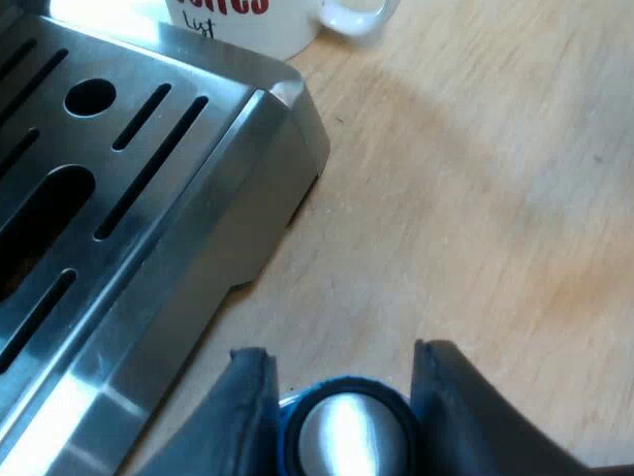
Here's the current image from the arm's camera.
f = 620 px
Looking at this photo, what's the depth of the point at (378, 177)?
Answer:
28 centimetres.
am i right that the point at (282, 11) is further from camera than the point at (118, 213)
Return a boolean.
Answer:
True
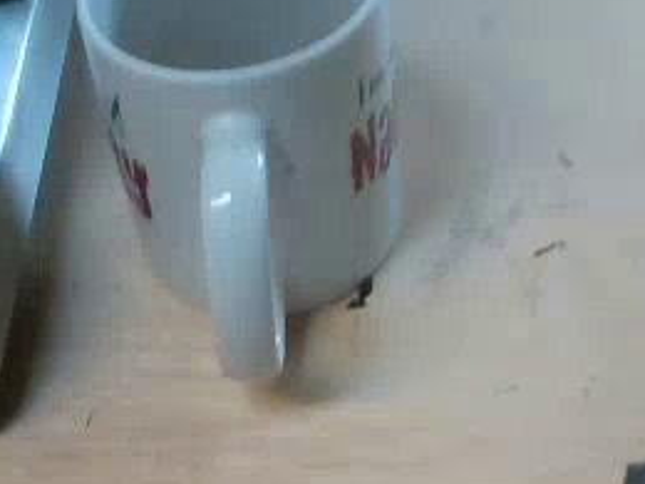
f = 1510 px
Looking at this photo, what's the depth of the point at (65, 194)?
Answer:
48 centimetres.
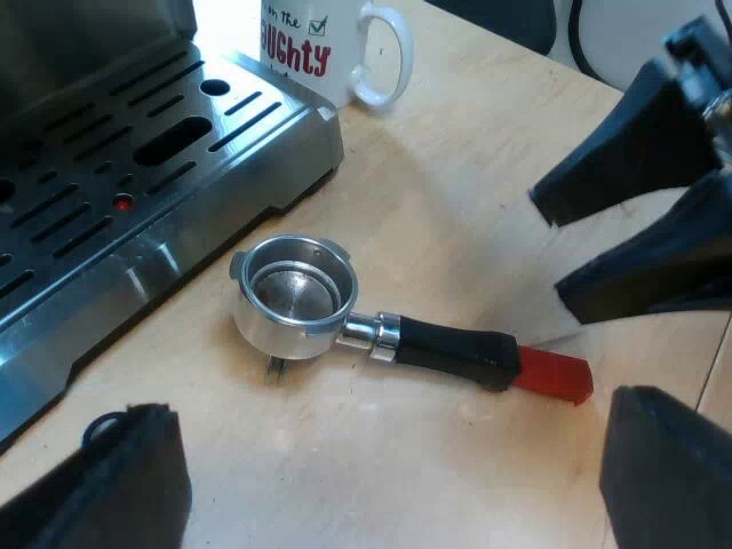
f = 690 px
Looking at this photo, what's the depth of the point at (619, 305)?
Answer:
26 centimetres.
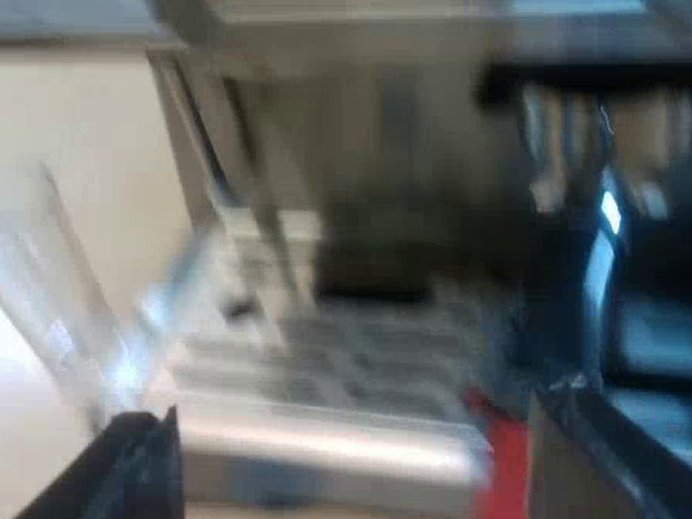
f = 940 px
Looking at this photo, what's the depth of the point at (196, 240)?
Answer:
46 centimetres.
